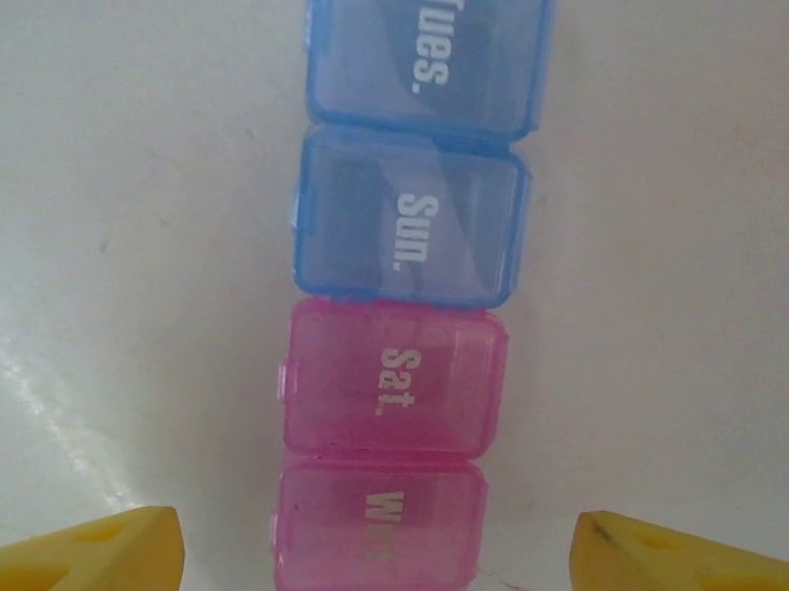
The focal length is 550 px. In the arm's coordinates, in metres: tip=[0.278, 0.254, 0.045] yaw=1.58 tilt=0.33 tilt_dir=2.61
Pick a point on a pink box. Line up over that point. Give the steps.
Pink box: pixel (362, 528)
Spot straight below the gripper: (367, 505)
Offset right in the picture: about -0.001 m
Offset up in the picture: about -0.004 m
Picture right, in the arm's axes = (cos(yaw), sin(yaw)) = (cos(1.58), sin(1.58)) = (-0.009, 1.000)
Picture up, in the arm's axes = (-sin(yaw), cos(yaw)) = (-1.000, -0.009)
Move = offset right * picture right + offset up * picture up = -0.001 * (-0.009, 1.000) + (-0.004) * (-1.000, -0.009) = (0.004, -0.001) m
Goal = tip + move = (0.278, 0.254) + (0.004, -0.001) = (0.282, 0.253) m
Length of the move = sqrt(0.004^2 + (-0.001)^2) = 0.004 m
Lined up to begin with (within 0.02 m)? 0.004 < 0.02, so yes
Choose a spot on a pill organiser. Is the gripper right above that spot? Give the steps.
Pill organiser: pixel (408, 217)
Spot straight below the gripper: (367, 505)
Offset right in the picture: about 0.006 m
Offset up in the picture: about 0.053 m
Picture right, in the arm's axes = (cos(yaw), sin(yaw)) = (cos(1.58), sin(1.58)) = (-0.009, 1.000)
Picture up, in the arm's axes = (-sin(yaw), cos(yaw)) = (-1.000, -0.009)
Move = offset right * picture right + offset up * picture up = 0.006 * (-0.009, 1.000) + 0.053 * (-1.000, -0.009) = (-0.053, 0.006) m
Goal = tip + move = (0.278, 0.254) + (-0.053, 0.006) = (0.225, 0.260) m
Length of the move = sqrt((-0.053)^2 + 0.006^2) = 0.053 m
Lined up (within 0.02 m)? 0.053 >= 0.02, so no
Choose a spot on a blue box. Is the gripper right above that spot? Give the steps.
Blue box: pixel (426, 66)
Spot straight below the gripper: (367, 505)
Offset right in the picture: about 0.009 m
Offset up in the picture: about 0.077 m
Picture right, in the arm's axes = (cos(yaw), sin(yaw)) = (cos(1.58), sin(1.58)) = (-0.009, 1.000)
Picture up, in the arm's axes = (-sin(yaw), cos(yaw)) = (-1.000, -0.009)
Move = offset right * picture right + offset up * picture up = 0.009 * (-0.009, 1.000) + 0.077 * (-1.000, -0.009) = (-0.077, 0.008) m
Goal = tip + move = (0.278, 0.254) + (-0.077, 0.008) = (0.201, 0.262) m
Length of the move = sqrt((-0.077)^2 + 0.008^2) = 0.077 m
Lined up (within 0.02 m)? 0.077 >= 0.02, so no
